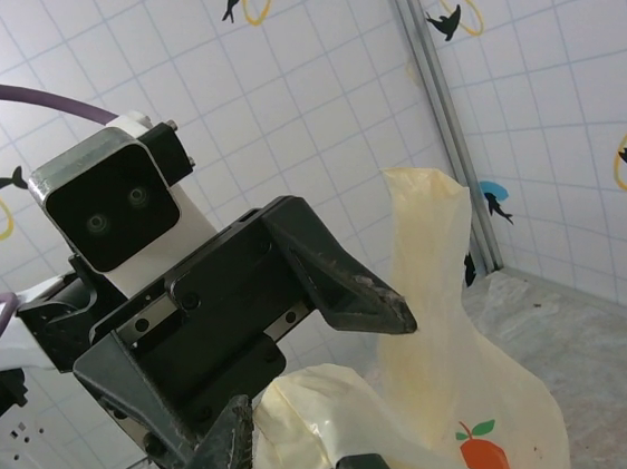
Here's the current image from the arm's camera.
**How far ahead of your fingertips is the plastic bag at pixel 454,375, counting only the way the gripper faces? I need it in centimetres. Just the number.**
5.9

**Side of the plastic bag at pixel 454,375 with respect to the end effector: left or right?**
right

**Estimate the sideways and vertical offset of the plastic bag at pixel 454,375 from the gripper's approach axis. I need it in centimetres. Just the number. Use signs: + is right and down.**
(6.5, 4.0)

